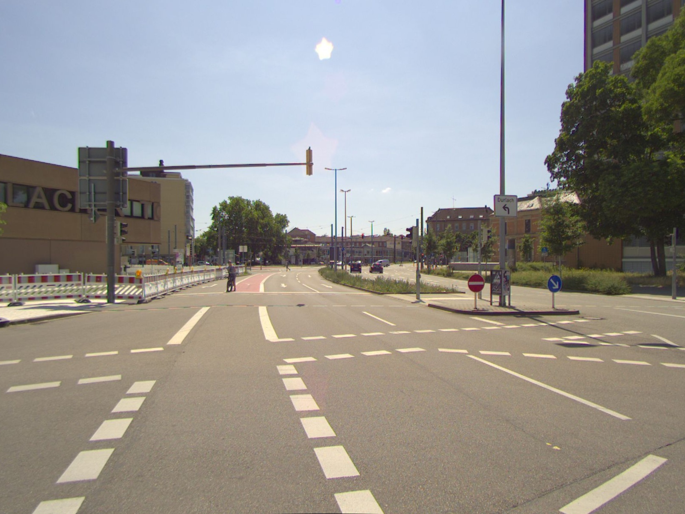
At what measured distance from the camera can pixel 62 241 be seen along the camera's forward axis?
2708 centimetres

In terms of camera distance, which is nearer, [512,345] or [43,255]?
[512,345]

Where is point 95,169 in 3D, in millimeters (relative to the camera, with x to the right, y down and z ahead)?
(-9935, -3376, 16666)

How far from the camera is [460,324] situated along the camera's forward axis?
419 inches

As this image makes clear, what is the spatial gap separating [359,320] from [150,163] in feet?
37.4

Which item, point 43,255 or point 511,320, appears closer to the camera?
point 511,320

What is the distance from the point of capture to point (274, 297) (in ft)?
54.3

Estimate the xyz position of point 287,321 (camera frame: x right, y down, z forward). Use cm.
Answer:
(-136, 152, 1026)

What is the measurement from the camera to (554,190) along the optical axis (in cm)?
3045

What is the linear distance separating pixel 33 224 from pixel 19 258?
216cm

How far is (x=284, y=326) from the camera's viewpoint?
31.1 feet

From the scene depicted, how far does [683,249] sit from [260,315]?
44831 millimetres

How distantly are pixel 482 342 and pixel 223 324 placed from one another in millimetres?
5576

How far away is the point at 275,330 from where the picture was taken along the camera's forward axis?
9334 millimetres

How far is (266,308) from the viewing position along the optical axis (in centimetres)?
1297

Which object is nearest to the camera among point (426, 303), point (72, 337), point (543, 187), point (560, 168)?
point (72, 337)

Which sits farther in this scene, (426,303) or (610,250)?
(610,250)

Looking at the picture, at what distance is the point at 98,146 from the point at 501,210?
1585cm

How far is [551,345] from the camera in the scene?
7.95 meters

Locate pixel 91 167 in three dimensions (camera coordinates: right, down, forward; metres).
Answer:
(-10.08, -3.45, 16.65)

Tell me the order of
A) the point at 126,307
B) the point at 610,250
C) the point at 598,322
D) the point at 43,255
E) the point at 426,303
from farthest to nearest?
the point at 610,250, the point at 43,255, the point at 426,303, the point at 126,307, the point at 598,322

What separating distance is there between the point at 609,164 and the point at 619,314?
22.0m

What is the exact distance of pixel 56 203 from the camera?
26.8 meters
